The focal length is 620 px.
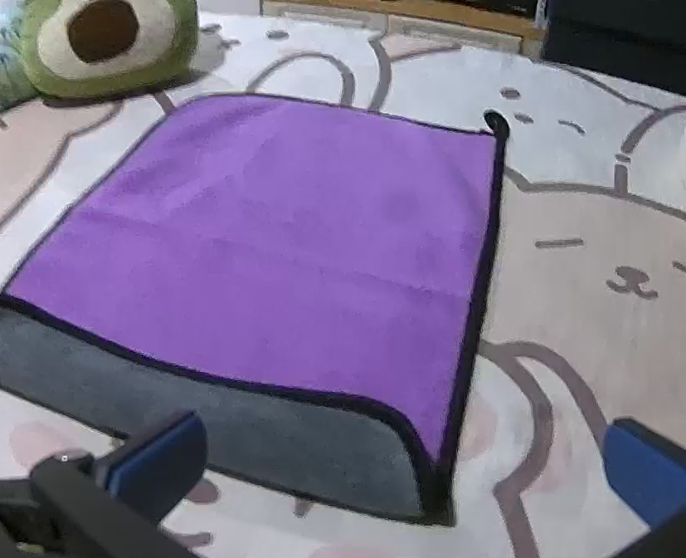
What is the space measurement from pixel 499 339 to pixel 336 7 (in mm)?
2043

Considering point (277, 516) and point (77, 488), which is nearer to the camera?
point (77, 488)

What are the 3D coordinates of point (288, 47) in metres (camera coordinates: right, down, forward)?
(-0.060, -0.240, 0.611)

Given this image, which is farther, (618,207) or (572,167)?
(572,167)

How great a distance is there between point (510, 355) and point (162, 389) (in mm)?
188

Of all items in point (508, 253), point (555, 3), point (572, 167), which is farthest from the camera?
point (555, 3)

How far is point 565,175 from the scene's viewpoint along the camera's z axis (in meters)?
0.457

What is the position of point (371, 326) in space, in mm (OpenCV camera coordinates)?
(16, 27, 344)

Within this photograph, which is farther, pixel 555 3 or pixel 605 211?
pixel 555 3

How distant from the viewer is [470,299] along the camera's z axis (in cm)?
35.9

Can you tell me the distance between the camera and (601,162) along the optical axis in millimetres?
472

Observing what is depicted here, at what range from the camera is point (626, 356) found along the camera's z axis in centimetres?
33.0

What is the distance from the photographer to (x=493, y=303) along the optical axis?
0.362 meters

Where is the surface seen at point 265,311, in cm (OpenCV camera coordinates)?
(-4.4, 1.9, 35.2)

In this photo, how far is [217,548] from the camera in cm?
25.6

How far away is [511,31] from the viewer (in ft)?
6.409

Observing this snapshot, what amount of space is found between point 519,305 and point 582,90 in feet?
1.030

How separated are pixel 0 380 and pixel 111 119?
288 millimetres

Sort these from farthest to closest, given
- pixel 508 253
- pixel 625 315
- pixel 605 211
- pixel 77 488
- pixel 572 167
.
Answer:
pixel 572 167 → pixel 605 211 → pixel 508 253 → pixel 625 315 → pixel 77 488

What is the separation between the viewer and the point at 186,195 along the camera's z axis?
0.427 m

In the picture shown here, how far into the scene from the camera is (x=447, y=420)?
0.301 m

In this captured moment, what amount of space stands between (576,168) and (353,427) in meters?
0.304

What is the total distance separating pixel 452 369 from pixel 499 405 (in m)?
0.032
